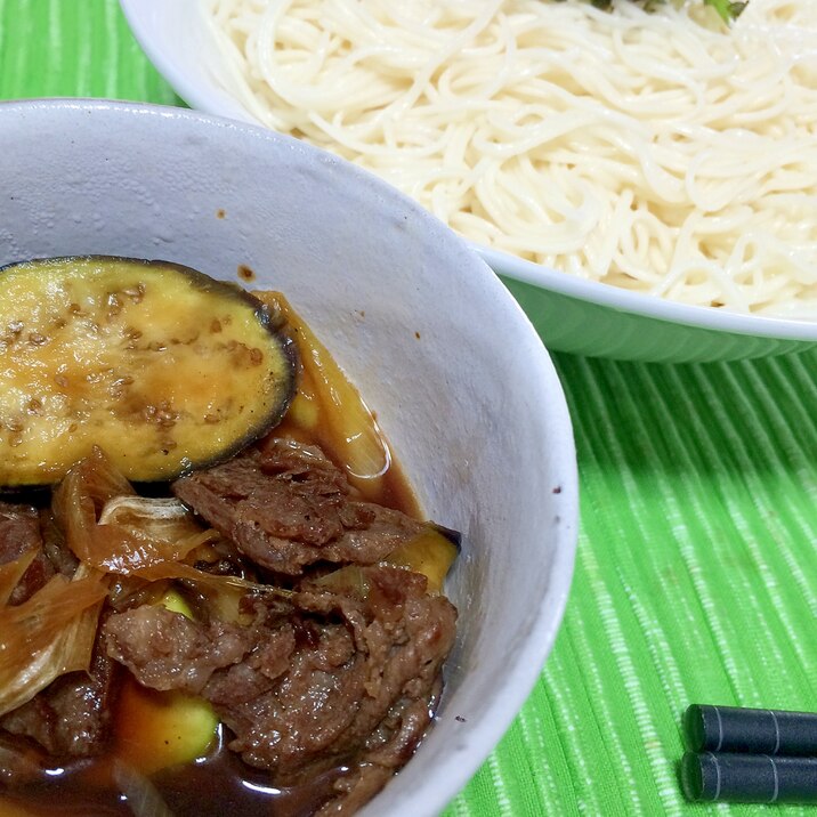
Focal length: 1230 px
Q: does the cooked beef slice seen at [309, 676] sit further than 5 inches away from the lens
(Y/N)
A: Y
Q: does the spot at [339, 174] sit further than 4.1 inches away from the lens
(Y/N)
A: Y
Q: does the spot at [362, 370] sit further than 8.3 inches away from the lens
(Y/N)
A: Y
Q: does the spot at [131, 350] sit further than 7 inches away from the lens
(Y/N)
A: Y
